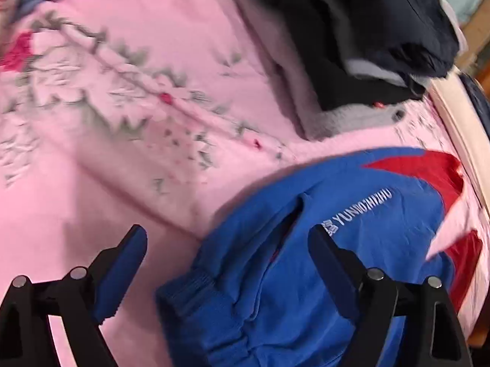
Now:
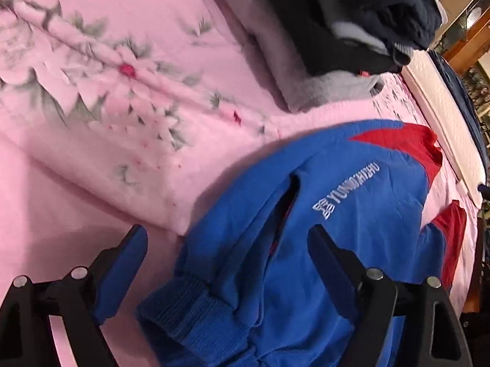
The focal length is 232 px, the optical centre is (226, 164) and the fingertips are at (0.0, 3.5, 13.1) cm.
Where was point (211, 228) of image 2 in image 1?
[223, 234]
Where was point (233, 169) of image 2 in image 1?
[250, 187]
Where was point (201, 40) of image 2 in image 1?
[232, 71]
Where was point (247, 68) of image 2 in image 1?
[272, 98]
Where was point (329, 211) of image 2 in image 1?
[332, 231]
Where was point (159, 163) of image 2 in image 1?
[188, 179]
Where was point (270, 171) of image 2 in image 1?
[280, 192]
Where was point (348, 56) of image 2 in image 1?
[362, 91]
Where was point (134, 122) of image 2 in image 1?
[170, 143]
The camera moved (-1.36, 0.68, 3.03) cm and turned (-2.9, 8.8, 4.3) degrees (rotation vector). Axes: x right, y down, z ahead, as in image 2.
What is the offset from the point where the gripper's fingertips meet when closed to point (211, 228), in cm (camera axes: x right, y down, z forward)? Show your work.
In image 1: (223, 234)
Lens distortion: small
With the camera's turn undone = (223, 234) rotated by (2.9, -8.8, -4.3) degrees = (192, 223)
Parallax in x = 192 − 211 = -19 px
Pixels from centre = 192 − 226 = -34 px
Depth = (focal length × move right − pixels from centre × move ahead) / parallax = (232 × (-1.36) − (-34) × 3.03) / (-19) = (-315.52 − (-103.02)) / (-19) = -212.5 / (-19) = 11.2 cm
Right of the camera = (x − centre x) × depth / focal length = (211 − 226) × 11.2 / 232 = -0.7 cm
Down from the camera = (y − centre y) × depth / focal length = (228 − 164) × 11.2 / 232 = 3.1 cm
From the fingertips = (right, down, depth) − fingertips = (-0.7, 3.1, 11.2) − (0.0, 3.5, 13.1) = (-0.7, -0.4, -1.9) cm
Is that point where the fingertips would close? yes
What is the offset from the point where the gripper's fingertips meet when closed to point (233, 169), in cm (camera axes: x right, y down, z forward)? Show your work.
In image 1: (250, 187)
Lens distortion: small
With the camera's turn undone = (250, 187) rotated by (2.9, -8.8, -4.3) degrees = (215, 175)
Parallax in x = 215 − 233 = -18 px
Pixels from centre = 215 − 226 = -11 px
Depth = (focal length × move right − pixels from centre × move ahead) / parallax = (232 × (-1.36) − (-11) × 3.03) / (-18) = (-315.52 − (-33.33)) / (-18) = -282.19 / (-18) = 15.7 cm
Right of the camera = (x − centre x) × depth / focal length = (233 − 226) × 15.7 / 232 = 0.5 cm
Down from the camera = (y − centre y) × depth / focal length = (169 − 164) × 15.7 / 232 = 0.3 cm
From the fingertips = (right, down, depth) − fingertips = (0.5, 0.3, 15.7) − (0.0, 3.5, 13.1) = (0.5, -3.2, 2.6) cm
Is that point where the fingertips would close? no
